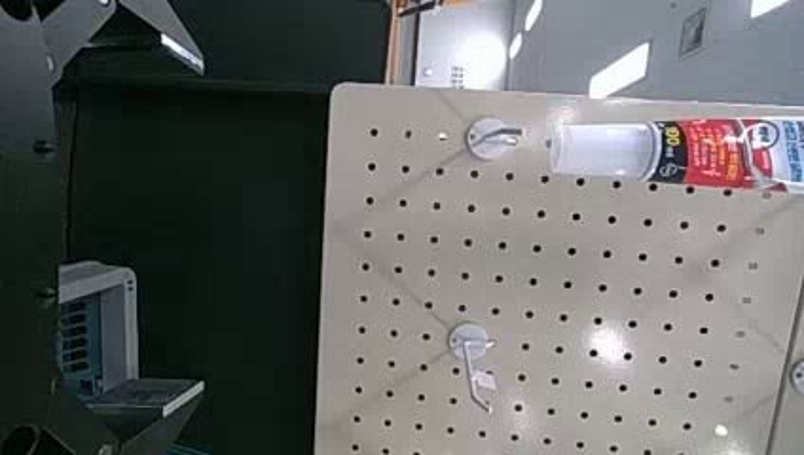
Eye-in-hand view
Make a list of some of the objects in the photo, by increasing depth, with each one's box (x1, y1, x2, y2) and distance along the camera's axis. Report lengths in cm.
1. white hook: [466, 118, 525, 159], 32.8 cm
2. white pegboard: [317, 85, 804, 455], 35.4 cm
3. white hook: [449, 324, 495, 413], 35.5 cm

